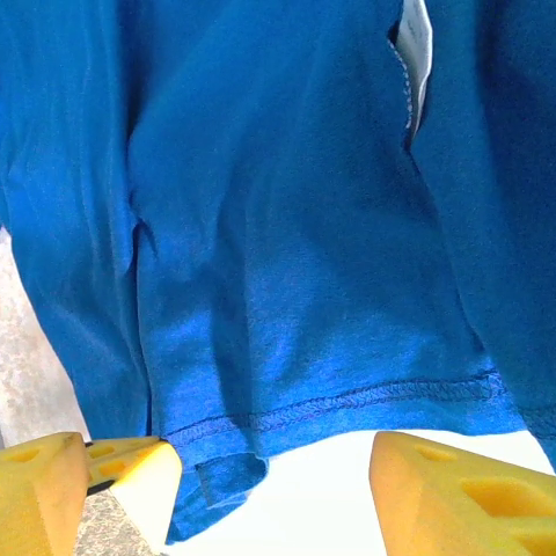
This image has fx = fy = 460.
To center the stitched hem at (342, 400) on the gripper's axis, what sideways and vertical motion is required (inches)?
The sideways and vertical offset from the gripper's axis to the stitched hem at (342, 400) is 1.7 inches to the right and 1.5 inches down.
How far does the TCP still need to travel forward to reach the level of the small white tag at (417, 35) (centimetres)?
Only counting the approach direction, the small white tag at (417, 35) is forward of the fingertip plane by 6.3 centimetres.
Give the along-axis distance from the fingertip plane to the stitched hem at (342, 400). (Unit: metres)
The axial distance from the jaws to the stitched hem at (342, 400) is 0.063 metres.
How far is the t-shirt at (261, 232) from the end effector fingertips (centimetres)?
Right now, the t-shirt at (261, 232) is 9.9 centimetres from the gripper tips.
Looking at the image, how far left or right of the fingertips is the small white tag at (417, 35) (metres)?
Centering the tool tip on the small white tag at (417, 35) calls for a sideways translation of 0.049 metres to the right.
